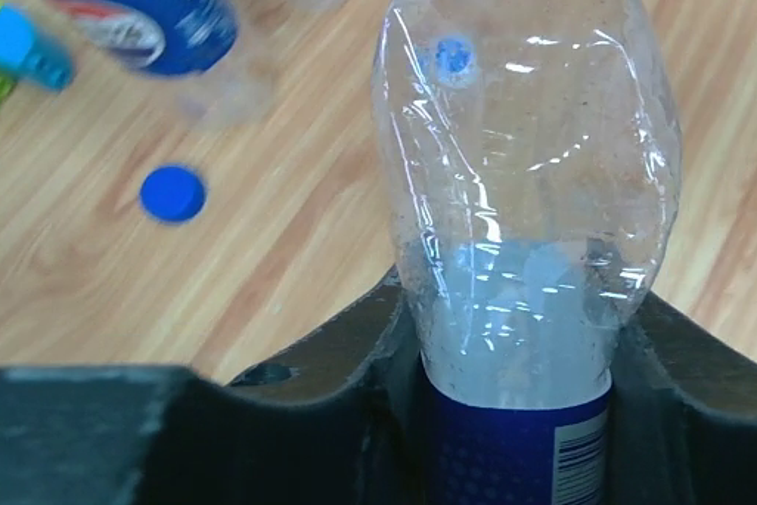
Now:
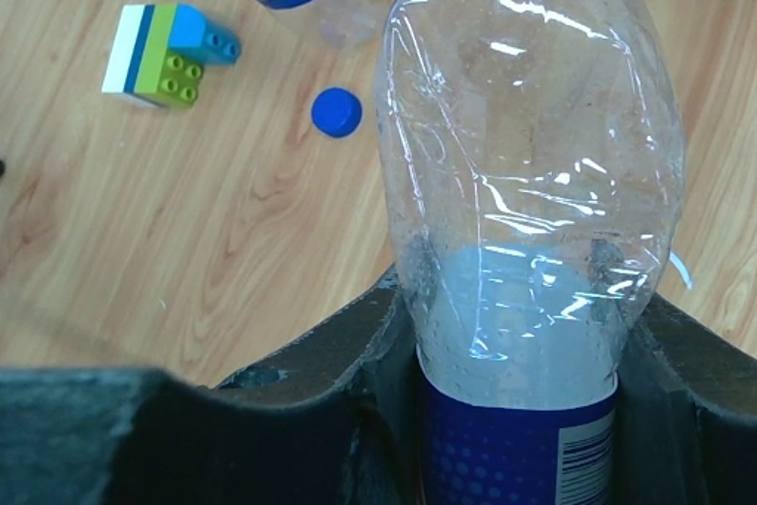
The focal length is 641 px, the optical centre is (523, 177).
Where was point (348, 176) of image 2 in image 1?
[166, 274]
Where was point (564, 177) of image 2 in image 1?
moved
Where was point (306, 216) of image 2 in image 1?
[97, 307]
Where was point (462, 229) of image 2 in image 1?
moved
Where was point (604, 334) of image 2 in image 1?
moved
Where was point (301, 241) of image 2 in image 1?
[82, 337]
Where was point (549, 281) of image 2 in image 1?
moved
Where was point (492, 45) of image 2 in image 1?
moved
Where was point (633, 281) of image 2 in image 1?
moved
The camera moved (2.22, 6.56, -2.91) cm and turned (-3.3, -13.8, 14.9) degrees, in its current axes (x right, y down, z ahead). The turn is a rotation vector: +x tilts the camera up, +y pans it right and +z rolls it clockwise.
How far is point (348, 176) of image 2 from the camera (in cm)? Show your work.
Match in image 1: (166, 274)
Lens distortion: small
Without the rotation = (166, 274) rotated by (3.3, 13.8, -14.9) degrees = (376, 291)
Shift in y = 291 - 176 = 115 px
Pixels from centre = 291 - 177 = 114 px
Depth = (focal length · move down - pixels from centre · move ahead) / shift = (641 · 6.56 - 114 · (-2.91)) / 115 = (4204.96 - (-331.74)) / 115 = 4536.7 / 115 = 39.4 cm
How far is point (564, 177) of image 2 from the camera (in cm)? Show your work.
Match in image 1: it moved, so can't triangulate
Estimated depth ≈ 9.2 cm
